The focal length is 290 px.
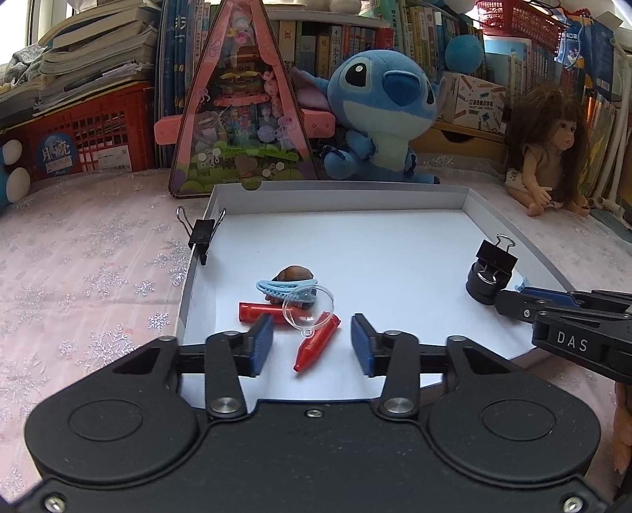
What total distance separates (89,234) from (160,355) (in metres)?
0.261

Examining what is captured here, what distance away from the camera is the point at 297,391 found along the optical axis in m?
0.148

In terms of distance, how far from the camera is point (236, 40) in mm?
248

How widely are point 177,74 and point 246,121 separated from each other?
156 millimetres

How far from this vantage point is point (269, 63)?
265 mm

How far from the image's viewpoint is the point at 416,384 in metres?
0.068

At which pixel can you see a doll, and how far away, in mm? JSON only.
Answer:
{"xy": [553, 158], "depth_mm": 378}

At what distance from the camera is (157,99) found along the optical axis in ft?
1.146

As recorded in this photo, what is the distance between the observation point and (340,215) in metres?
0.306

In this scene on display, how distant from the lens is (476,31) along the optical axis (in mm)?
392

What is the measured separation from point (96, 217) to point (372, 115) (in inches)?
13.69

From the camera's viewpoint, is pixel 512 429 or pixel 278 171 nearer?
pixel 512 429

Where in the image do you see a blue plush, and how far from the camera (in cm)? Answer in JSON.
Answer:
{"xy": [379, 115], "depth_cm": 31.5}

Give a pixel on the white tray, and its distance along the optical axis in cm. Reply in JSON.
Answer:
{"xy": [344, 197], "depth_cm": 31.0}

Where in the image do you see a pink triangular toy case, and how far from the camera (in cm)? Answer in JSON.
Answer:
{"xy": [241, 118], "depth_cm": 31.1}

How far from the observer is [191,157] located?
1.032 feet

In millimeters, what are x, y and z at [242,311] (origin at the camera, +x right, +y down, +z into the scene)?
(-46, 40, 182)

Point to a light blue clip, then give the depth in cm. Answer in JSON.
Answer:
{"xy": [284, 286], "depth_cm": 18.9}

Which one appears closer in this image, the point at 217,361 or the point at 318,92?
the point at 217,361

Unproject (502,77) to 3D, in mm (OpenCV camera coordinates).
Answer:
(370, -339, 419)

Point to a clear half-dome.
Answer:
[312,306]

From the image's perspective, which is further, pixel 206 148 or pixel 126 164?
pixel 126 164

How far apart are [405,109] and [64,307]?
39.7 cm
